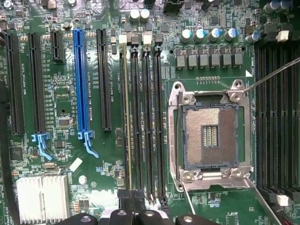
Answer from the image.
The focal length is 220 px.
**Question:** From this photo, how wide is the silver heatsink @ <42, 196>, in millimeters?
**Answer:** About 45 millimeters

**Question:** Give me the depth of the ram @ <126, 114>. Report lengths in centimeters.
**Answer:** About 20.6 centimeters

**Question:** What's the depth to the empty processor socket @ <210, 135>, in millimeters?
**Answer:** About 206 millimeters

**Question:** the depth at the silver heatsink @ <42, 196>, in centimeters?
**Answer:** About 20.2 centimeters

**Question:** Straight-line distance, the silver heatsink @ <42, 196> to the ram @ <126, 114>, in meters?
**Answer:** About 0.107 meters

